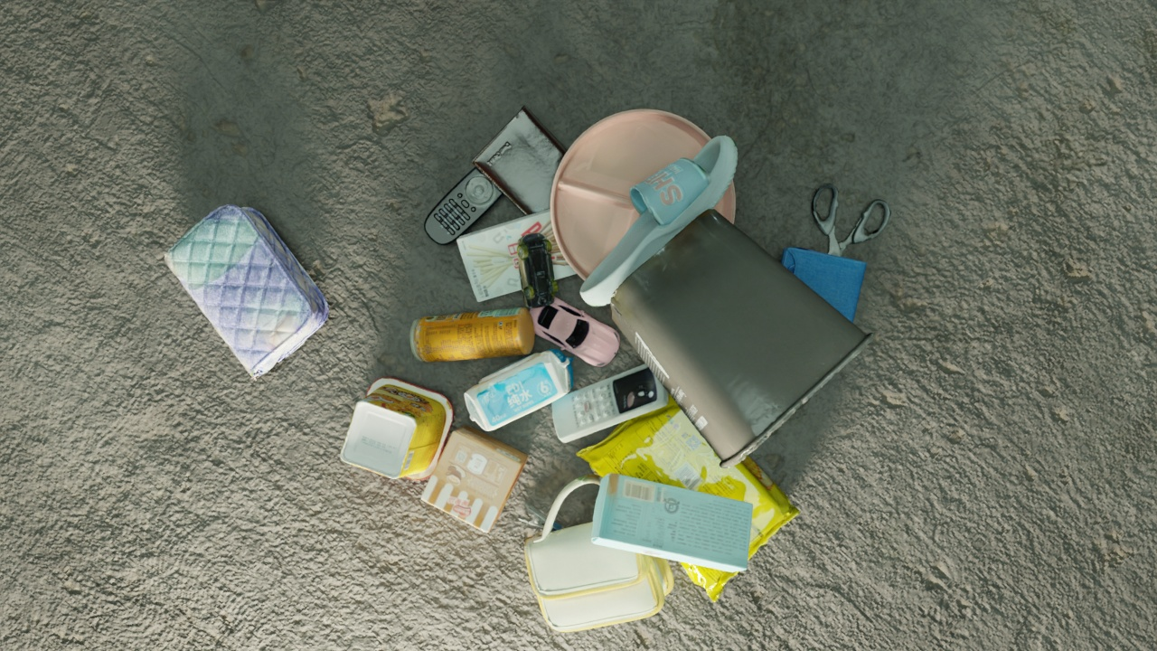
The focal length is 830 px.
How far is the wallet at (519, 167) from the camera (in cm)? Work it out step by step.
Edge pixels: (483, 148), (548, 210)
Actual size ≈ 11.1 cm
Apparent size = sqrt((548 - 483)^2 + (210 - 148)^2) = 90 px
Distance from the camera = focal length * actual size / apparent size = 830 * 11.1 / 90 = 102.4 cm
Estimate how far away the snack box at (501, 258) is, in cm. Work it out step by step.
Edge pixels: (466, 271), (556, 243)
Actual size ≈ 11.9 cm
Apparent size = sqrt((556 - 466)^2 + (271 - 243)^2) = 94 px
Distance from the camera = focal length * actual size / apparent size = 830 * 11.9 / 94 = 105.1 cm
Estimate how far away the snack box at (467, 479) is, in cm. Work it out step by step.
Edge pixels: (492, 438), (454, 518)
Actual size ≈ 11.0 cm
Apparent size = sqrt((492 - 454)^2 + (518 - 438)^2) = 89 px
Distance from the camera = focal length * actual size / apparent size = 830 * 11.0 / 89 = 102.6 cm
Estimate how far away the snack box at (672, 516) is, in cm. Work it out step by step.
Edge pixels: (593, 507), (750, 540)
Actual size ≈ 18.0 cm
Apparent size = sqrt((750 - 593)^2 + (540 - 507)^2) = 160 px
Distance from the camera = focal length * actual size / apparent size = 830 * 18.0 / 160 = 93.4 cm
